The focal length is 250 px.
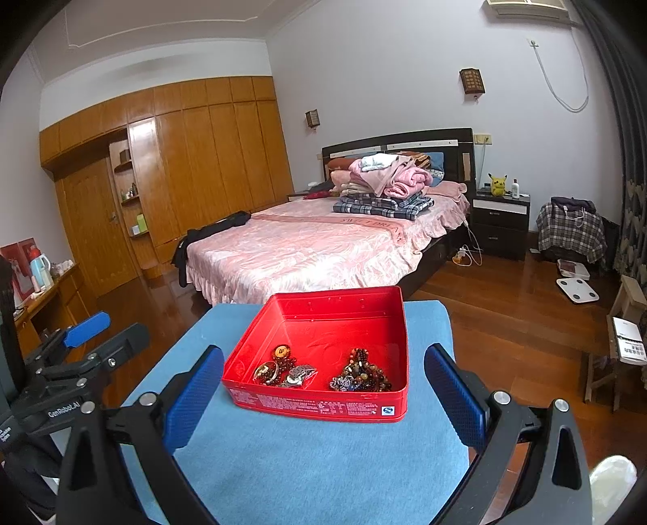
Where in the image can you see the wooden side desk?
(44,299)

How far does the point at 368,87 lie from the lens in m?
2.113

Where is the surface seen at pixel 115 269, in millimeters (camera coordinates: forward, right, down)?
(2529, -2863, -78)

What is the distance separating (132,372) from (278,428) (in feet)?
5.003

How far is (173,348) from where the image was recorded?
0.475 m

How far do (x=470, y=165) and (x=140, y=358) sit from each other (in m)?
2.988

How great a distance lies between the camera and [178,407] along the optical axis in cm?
6.5

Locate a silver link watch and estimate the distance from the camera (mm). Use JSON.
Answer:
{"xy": [298, 374], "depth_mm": 346}

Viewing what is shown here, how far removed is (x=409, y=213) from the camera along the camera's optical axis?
1.267 meters

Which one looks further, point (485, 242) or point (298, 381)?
point (485, 242)

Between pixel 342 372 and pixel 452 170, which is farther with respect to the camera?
pixel 452 170

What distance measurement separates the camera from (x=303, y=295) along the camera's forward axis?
468mm

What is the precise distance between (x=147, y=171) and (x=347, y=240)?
109.88 inches

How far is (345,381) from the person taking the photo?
32.1 cm

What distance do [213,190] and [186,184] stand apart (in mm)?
389

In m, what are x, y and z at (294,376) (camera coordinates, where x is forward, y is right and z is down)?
(0.344, -0.044, 0.150)

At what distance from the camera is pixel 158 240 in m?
2.614

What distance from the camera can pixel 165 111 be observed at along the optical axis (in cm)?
217.7

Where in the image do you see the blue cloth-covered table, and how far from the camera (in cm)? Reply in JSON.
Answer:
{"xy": [307, 464], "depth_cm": 22.5}
